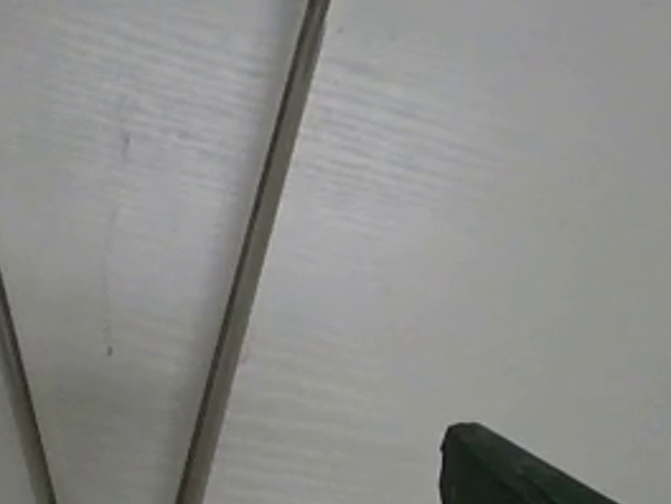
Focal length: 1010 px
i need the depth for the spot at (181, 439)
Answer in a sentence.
I'd estimate 278 millimeters.
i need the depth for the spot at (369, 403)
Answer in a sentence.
I'd estimate 289 millimeters.
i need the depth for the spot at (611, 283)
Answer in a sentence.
I'd estimate 305 millimeters.
